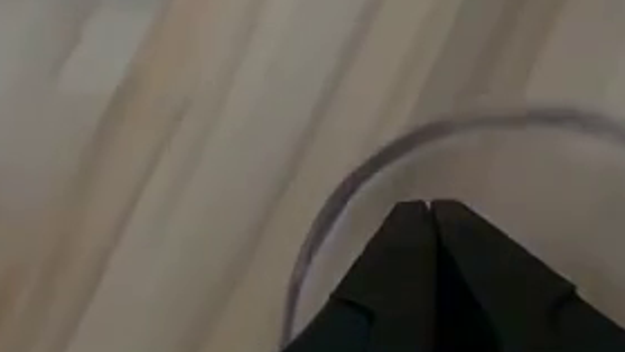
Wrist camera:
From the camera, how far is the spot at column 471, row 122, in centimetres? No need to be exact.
approximately 20 cm

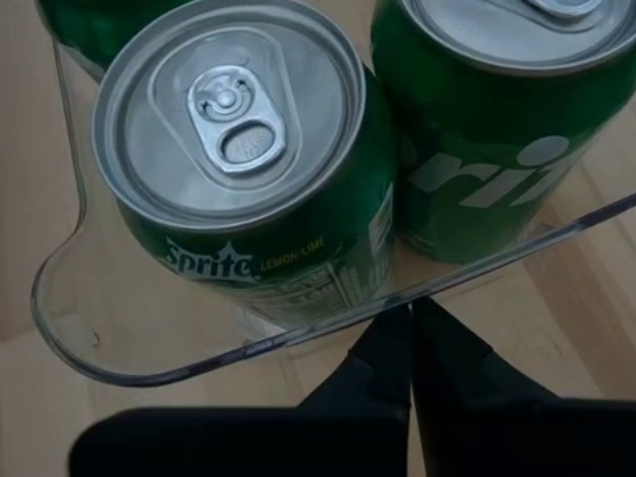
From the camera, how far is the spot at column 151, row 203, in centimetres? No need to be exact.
approximately 8 cm

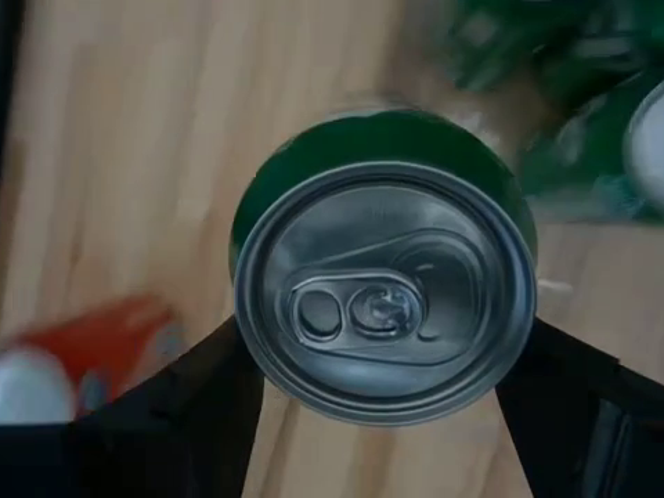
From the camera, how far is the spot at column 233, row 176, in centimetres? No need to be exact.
approximately 31 cm

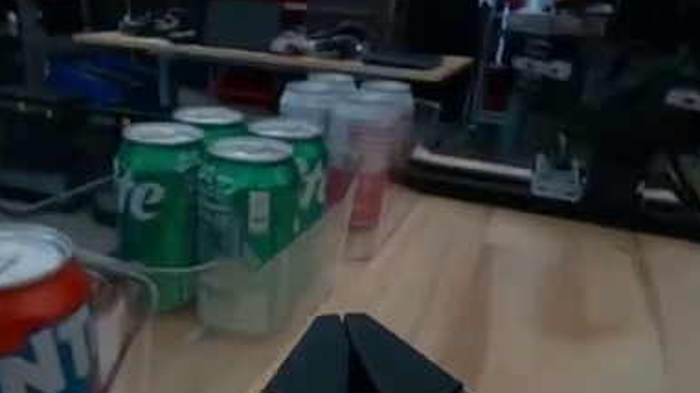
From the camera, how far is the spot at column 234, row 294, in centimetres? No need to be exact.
approximately 37 cm

